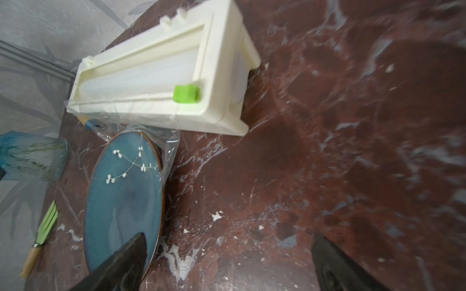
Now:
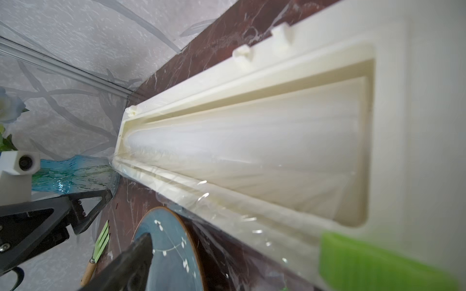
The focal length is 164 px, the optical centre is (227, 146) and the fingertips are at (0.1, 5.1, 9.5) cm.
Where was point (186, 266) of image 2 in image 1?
[144, 168]
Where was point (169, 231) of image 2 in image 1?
[127, 153]
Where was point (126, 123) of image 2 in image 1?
[82, 73]
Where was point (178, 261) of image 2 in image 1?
[136, 171]
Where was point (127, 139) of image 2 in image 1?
[83, 88]
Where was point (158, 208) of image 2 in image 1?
[118, 136]
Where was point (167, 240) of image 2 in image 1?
[126, 163]
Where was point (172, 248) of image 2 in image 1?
[130, 167]
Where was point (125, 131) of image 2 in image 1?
[80, 81]
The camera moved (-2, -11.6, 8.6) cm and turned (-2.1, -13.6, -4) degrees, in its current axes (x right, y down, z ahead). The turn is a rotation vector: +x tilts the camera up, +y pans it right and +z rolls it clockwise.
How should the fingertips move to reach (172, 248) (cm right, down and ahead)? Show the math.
In image 1: (130, 167)
Lens distortion: small
Corrected for the turn = (130, 167) rotated by (2.1, 13.6, 4) degrees = (176, 154)
Shift in y = 154 − 248 = -94 px
Pixels from centre = 154 − 146 = 8 px
Depth = (focal length × move down − pixels from centre × move ahead) / shift = (164 × (-11.6) − 8 × 8.6) / (-94) = (-1902.4 − 68.8) / (-94) = -1971.2 / (-94) = 21.0 cm
Right of the camera ≈ -7.1 cm
Down from the camera ≈ 12.3 cm
From the fingertips = (right, down, depth) − fingertips = (-7.1, 12.3, 21.0) − (0.1, 5.1, 9.5) = (-7.2, 7.2, 11.5) cm
Is that point where the fingertips would close? no
